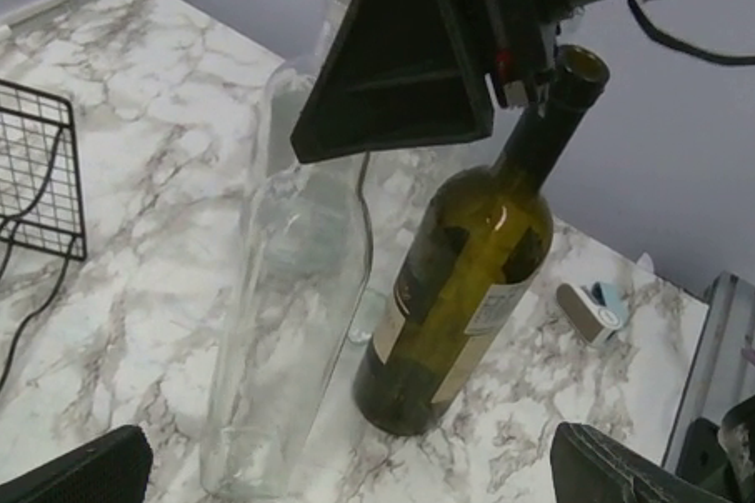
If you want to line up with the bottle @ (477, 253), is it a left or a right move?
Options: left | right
right
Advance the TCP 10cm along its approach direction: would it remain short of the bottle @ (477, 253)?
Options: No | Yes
Yes
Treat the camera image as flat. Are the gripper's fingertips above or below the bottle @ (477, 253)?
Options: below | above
below
